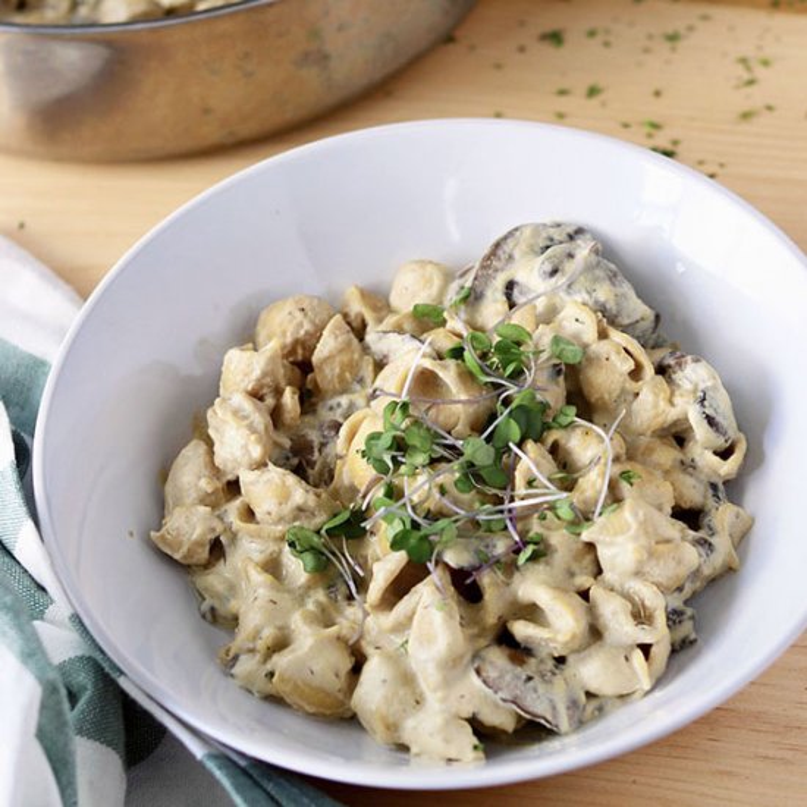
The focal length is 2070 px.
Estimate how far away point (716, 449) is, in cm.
56.0
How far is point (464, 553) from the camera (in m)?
0.526
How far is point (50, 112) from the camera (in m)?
0.693
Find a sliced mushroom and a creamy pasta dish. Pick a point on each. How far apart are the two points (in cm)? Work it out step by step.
Sliced mushroom: pixel (558, 276), depth: about 58.5 cm
Creamy pasta dish: pixel (459, 496), depth: about 53.8 cm
Difference across the image: about 6.7 cm
Depth difference = 58.5 - 53.8 = 4.7 cm
Total distance = sqrt(difference across the image^2 + depth difference^2) = sqrt(6.7^2 + 4.7^2) = 8.2 cm
